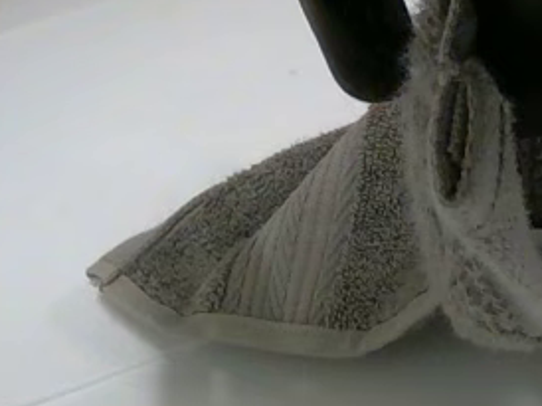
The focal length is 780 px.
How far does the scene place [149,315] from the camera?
0.28 m

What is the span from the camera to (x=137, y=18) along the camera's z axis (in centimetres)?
53.5

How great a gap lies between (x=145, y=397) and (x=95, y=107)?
0.23 meters

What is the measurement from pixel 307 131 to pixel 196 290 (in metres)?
0.10

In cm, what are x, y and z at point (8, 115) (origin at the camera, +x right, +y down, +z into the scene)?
(-14.8, -5.1, 47.3)

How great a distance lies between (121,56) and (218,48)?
73mm

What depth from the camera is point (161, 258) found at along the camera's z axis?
11.11 inches

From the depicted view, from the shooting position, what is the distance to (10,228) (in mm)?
363

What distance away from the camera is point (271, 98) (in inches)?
14.61

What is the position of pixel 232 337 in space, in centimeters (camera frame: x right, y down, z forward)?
(-1.1, 4.1, 24.9)

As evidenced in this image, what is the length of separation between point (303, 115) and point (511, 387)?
0.589 feet

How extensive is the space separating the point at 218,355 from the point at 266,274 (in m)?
0.03

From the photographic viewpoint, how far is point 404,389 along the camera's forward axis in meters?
0.21

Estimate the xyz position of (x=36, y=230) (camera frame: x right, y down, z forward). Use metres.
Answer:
(-0.098, 0.011, 0.353)

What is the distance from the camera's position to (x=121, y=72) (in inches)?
18.26

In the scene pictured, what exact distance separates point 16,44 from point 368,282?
0.45 metres

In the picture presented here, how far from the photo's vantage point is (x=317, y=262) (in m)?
0.22

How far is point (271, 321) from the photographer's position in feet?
0.77
